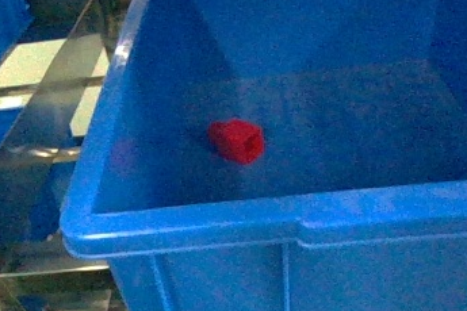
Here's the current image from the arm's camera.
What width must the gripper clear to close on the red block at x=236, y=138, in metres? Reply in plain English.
Width-wise, the red block at x=236, y=138 comes in at 0.066 m.
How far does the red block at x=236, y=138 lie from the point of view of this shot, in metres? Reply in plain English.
From the lens, the red block at x=236, y=138 is about 0.559 m away.
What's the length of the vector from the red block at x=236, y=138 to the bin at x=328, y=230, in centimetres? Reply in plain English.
Measured point to point, the red block at x=236, y=138 and the bin at x=328, y=230 are 32.9 cm apart.
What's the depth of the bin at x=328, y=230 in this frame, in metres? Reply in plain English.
The bin at x=328, y=230 has a depth from the camera of 0.241 m.
